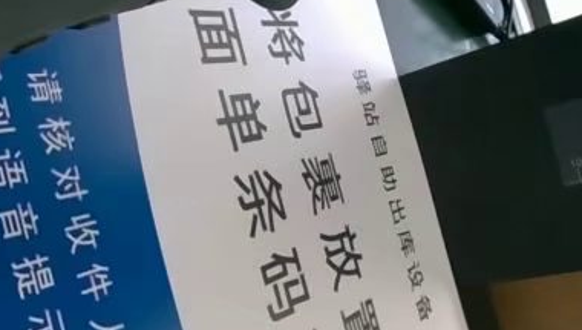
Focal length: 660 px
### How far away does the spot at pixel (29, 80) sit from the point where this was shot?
The spot at pixel (29, 80) appears at a camera distance of 25.3 centimetres.

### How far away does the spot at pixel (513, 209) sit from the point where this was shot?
The spot at pixel (513, 209) appears at a camera distance of 41.8 centimetres.

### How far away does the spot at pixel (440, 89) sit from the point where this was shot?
The spot at pixel (440, 89) appears at a camera distance of 43.7 centimetres.

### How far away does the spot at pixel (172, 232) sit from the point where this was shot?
The spot at pixel (172, 232) appears at a camera distance of 28.6 centimetres.

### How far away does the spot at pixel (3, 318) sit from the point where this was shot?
The spot at pixel (3, 318) appears at a camera distance of 22.7 centimetres.

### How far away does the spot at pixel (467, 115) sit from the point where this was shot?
The spot at pixel (467, 115) appears at a camera distance of 42.7 centimetres.

